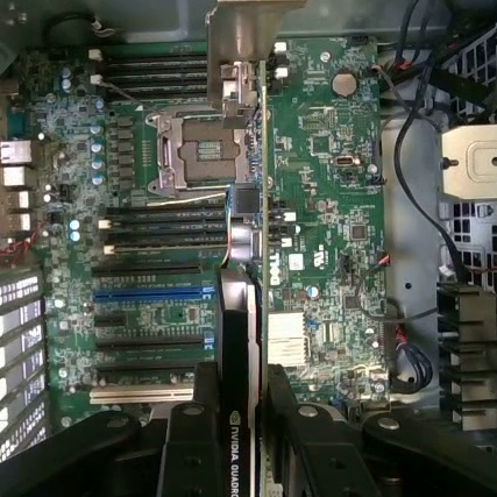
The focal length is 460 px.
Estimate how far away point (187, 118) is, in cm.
37.5
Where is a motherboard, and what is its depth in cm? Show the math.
Location: (133, 193)
Edge pixels: (27, 238), (382, 224)
Size in pixels = √((382 − 27)² + (238 − 224)²) = 355 px
Actual size ≈ 29.0 cm
Distance = focal length × actual size / size in pixels = 460 × 29.0 / 355 = 37.6 cm
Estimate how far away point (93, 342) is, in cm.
38.1
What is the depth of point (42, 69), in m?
0.377
